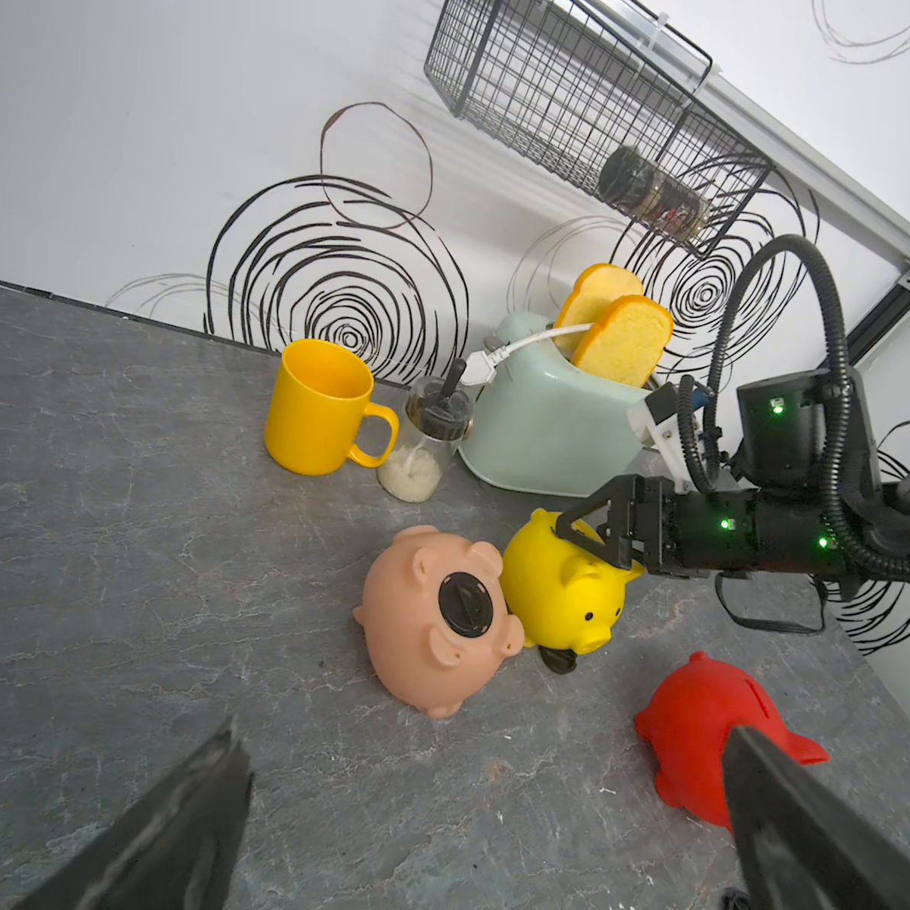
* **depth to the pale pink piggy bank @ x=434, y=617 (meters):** 0.332
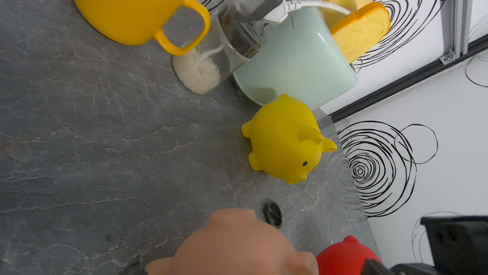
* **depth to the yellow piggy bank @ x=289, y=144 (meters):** 0.313
